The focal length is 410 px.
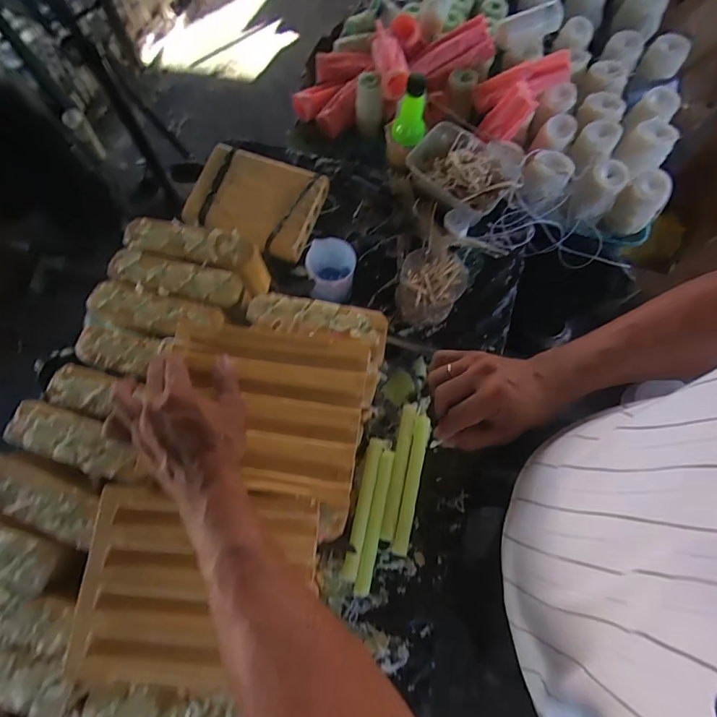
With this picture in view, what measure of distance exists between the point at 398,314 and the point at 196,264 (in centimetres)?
32.8

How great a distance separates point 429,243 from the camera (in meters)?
0.72

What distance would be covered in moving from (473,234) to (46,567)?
73.6 centimetres

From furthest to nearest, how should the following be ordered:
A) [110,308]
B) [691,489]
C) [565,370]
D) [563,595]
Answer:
1. [110,308]
2. [565,370]
3. [563,595]
4. [691,489]

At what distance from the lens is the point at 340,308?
1.589 ft

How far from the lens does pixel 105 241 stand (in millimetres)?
1934

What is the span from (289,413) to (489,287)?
447 millimetres

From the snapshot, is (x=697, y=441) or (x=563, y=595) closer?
(x=697, y=441)

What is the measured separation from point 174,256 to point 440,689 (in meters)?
0.67

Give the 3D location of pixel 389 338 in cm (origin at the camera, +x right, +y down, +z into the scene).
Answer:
(5.1, -3.2, 66.6)

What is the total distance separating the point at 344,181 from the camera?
776 millimetres

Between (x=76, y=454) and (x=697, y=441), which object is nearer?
(x=697, y=441)

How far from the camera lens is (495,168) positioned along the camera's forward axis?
0.68m

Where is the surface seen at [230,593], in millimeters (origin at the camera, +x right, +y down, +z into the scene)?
(-91, 167, 294)

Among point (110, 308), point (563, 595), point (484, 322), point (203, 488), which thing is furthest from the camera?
point (484, 322)

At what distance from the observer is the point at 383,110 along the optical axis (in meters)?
0.82

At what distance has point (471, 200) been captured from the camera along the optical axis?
696mm

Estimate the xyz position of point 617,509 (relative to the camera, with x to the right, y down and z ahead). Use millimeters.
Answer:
(166, 97, 265)

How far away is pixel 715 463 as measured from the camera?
0.715 ft

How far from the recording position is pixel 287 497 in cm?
40.2

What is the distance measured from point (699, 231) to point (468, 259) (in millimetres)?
946

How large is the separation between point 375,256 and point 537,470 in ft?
1.60

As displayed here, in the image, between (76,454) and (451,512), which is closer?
(76,454)
